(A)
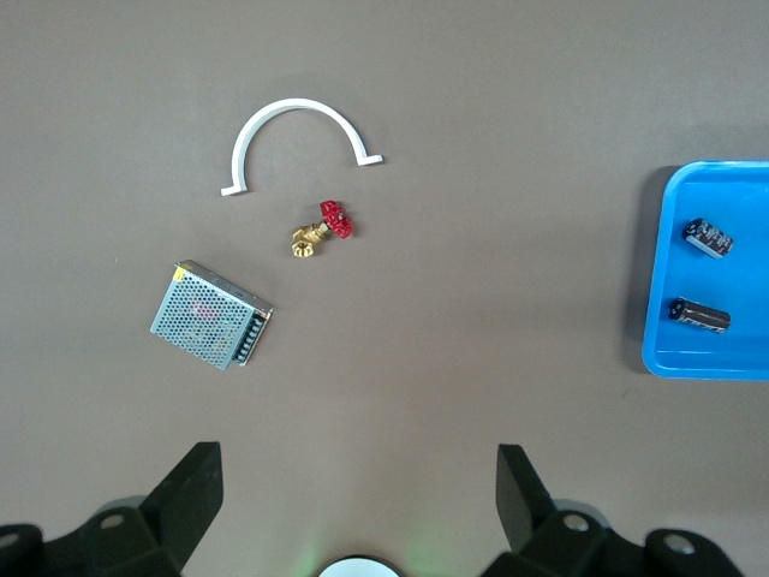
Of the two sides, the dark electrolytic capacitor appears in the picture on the right.
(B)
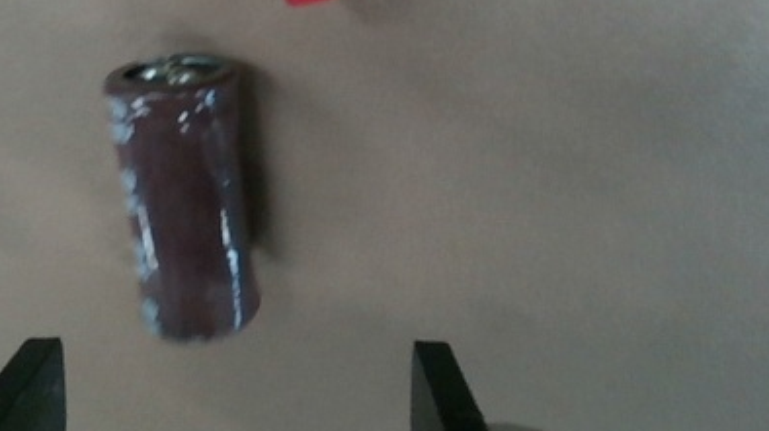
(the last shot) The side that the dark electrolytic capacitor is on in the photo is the left.
